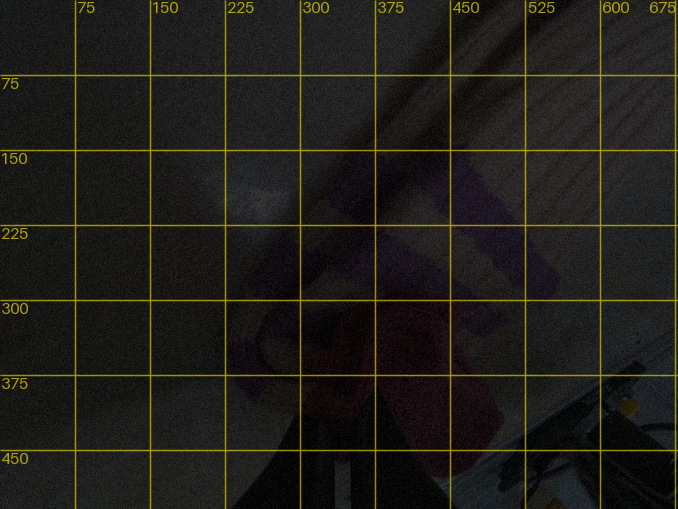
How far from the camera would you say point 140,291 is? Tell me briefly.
Its depth is about 6.8 cm.
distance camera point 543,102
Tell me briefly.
Looks like 8.4 cm.
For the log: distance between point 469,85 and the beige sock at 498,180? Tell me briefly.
Somewhere around 2.2 cm.
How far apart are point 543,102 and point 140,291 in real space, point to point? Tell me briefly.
Roughly 8.6 cm in a straight line.
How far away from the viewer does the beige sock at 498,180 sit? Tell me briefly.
Depth: 8.8 cm.
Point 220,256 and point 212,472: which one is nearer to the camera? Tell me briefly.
It's point 220,256.
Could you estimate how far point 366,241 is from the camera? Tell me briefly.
8.0 cm, roughly.
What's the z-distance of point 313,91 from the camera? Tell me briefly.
Depth: 6.6 cm.
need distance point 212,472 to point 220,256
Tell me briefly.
Approximately 6.9 cm.
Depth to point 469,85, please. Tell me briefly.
It's about 7.7 cm away.
